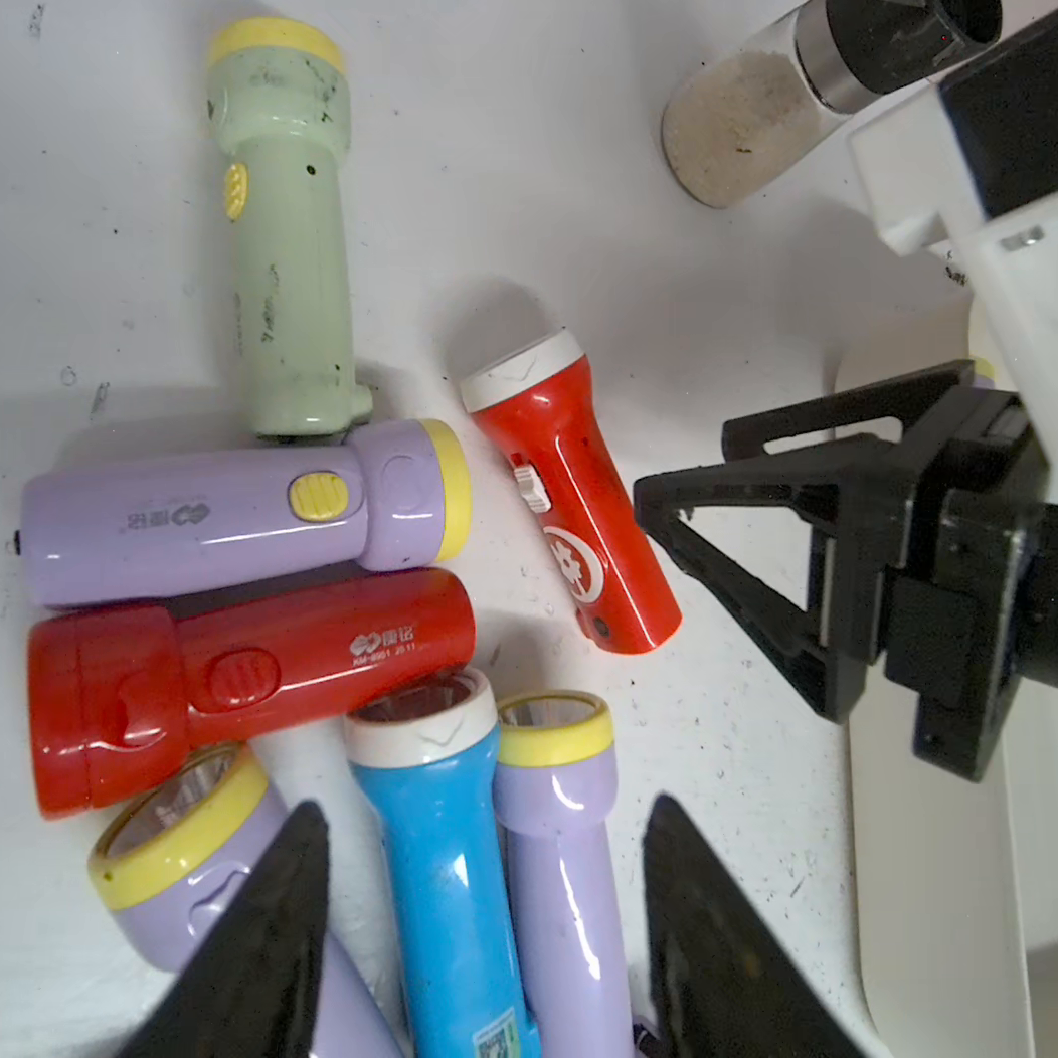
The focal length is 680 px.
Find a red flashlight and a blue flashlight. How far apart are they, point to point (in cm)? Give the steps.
Red flashlight: pixel (530, 397), depth ≈ 23.4 cm
Blue flashlight: pixel (422, 741), depth ≈ 19.1 cm
Offset across the image ≈ 9.9 cm
Depth offset = 23.4 − 19.1 = 4.3 cm
Straight-line distance = √(offset across the image² + depth offset²) = √(9.9² + 4.3²) = 10.8 cm
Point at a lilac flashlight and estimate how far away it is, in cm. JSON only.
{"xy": [557, 783], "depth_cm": 21.5}
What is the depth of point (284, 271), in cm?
20.4
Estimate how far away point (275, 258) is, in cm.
20.4
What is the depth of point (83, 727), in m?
0.156
